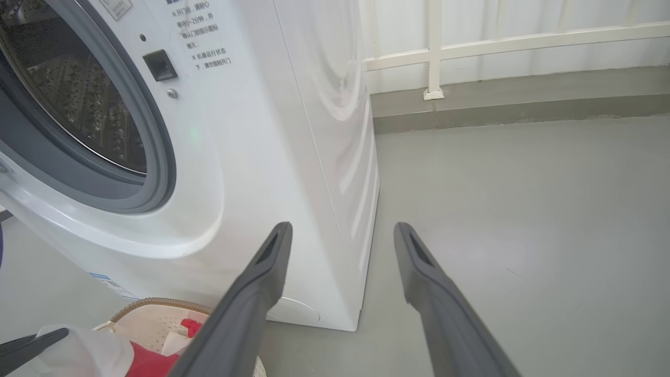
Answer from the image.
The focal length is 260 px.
**So how far away from us is the point at 85,116 in this picture? (Unit: cm) Roughly is fine. Number only.**
51

**Find which of the point at 520,139 and the point at 599,363 lies farther from the camera.**
point at 520,139

**What distance separates the white railing at 434,52 from the camera? (Unit: cm) Roughly is fine. Number only.**
95

